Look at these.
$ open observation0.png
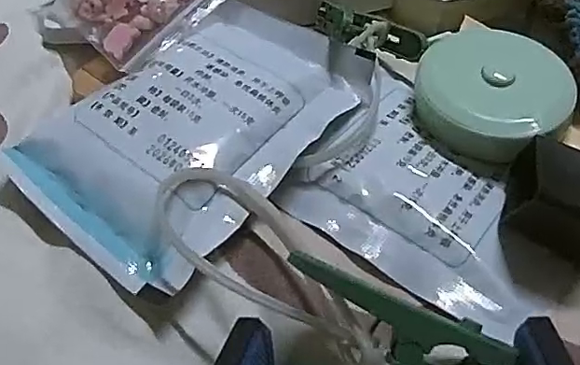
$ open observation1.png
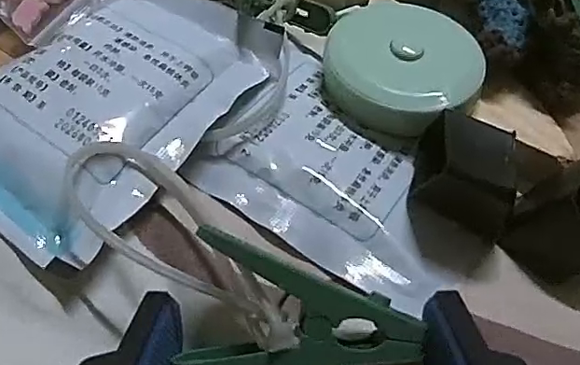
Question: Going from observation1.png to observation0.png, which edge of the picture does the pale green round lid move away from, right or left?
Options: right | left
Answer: left

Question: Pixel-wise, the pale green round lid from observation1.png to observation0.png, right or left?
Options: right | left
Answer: right

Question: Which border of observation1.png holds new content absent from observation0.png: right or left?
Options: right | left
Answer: right

